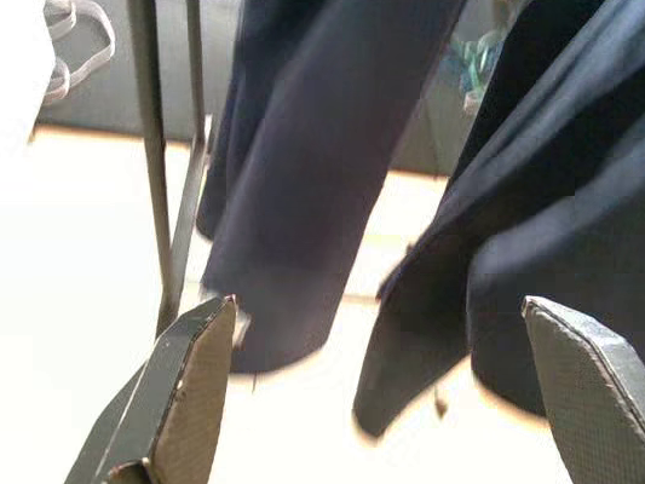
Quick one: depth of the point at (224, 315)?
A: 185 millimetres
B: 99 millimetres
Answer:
B
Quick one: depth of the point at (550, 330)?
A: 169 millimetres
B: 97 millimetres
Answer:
B
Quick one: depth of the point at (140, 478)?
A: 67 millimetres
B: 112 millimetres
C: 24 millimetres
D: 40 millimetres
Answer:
A
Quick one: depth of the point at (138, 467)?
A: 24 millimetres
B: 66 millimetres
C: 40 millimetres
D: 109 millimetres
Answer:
B
